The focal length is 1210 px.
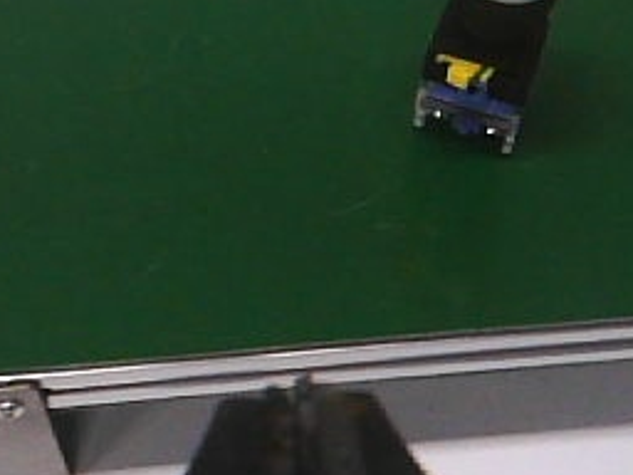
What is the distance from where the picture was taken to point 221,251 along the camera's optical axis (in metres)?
0.33

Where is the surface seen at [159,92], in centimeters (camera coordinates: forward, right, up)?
(35.5, -4.6, 4.3)

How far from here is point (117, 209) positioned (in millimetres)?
333

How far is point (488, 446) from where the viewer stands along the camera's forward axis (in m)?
0.38

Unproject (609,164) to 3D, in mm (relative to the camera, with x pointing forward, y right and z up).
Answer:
(344, 83, 21)

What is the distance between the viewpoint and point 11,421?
0.32m

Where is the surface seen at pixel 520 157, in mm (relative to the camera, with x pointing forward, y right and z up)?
(345, 58, 23)

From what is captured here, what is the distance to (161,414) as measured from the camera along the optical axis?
377mm

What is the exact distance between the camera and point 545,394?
0.39 metres

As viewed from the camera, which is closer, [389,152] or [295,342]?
[295,342]

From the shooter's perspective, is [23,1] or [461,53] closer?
[461,53]

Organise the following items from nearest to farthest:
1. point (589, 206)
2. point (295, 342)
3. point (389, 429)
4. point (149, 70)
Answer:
point (389, 429), point (295, 342), point (589, 206), point (149, 70)

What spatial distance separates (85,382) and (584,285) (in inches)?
5.24

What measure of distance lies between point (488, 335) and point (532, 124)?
69 mm

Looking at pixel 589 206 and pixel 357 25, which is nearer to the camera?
pixel 589 206

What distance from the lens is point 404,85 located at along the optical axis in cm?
35.8

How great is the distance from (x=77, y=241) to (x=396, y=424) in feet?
0.39

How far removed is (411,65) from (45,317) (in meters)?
0.13

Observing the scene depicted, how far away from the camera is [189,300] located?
1.045 feet

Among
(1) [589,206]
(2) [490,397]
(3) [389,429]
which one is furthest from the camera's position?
(2) [490,397]

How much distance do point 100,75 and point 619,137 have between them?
0.500 ft

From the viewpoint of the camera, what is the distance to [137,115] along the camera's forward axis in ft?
1.15

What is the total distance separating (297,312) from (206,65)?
88mm
